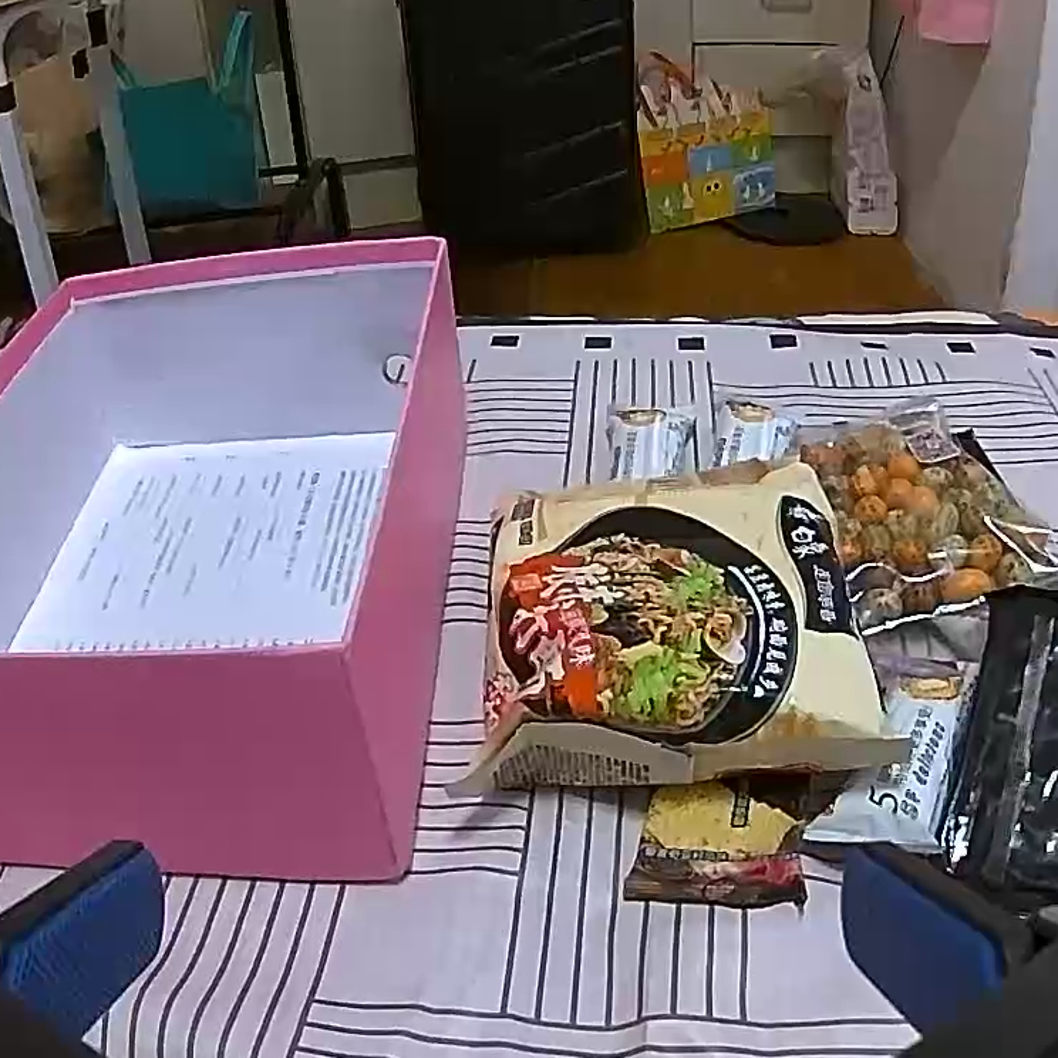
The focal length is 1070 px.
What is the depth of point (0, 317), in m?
1.573
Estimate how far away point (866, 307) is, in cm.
155.4
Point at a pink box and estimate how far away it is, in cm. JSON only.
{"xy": [246, 717], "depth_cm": 29.0}
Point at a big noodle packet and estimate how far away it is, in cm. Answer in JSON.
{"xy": [673, 633], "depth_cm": 34.1}
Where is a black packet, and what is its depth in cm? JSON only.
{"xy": [1028, 801], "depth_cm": 30.1}
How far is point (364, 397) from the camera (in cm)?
53.8
